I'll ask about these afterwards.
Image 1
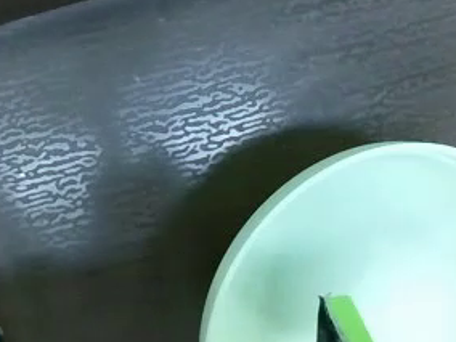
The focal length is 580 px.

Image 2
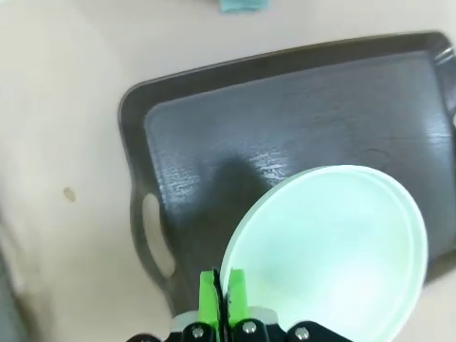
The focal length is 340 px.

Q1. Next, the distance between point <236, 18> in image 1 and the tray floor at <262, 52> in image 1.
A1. around 15 millimetres

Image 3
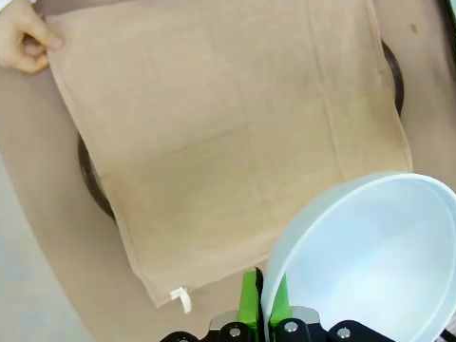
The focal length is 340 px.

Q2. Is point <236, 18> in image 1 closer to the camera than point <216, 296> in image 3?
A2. yes

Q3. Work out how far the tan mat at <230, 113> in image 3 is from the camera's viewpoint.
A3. around 404 millimetres

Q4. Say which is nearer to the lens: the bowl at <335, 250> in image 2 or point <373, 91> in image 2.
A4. the bowl at <335, 250> in image 2

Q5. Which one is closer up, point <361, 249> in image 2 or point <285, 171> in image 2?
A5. point <361, 249> in image 2

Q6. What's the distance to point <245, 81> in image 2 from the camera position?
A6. around 332 millimetres

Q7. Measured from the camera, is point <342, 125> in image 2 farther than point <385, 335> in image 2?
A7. yes

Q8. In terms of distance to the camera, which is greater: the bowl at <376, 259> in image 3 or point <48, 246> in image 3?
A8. point <48, 246> in image 3

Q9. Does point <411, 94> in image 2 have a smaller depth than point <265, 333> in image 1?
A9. no

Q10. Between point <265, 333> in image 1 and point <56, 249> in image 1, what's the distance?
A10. around 75 millimetres

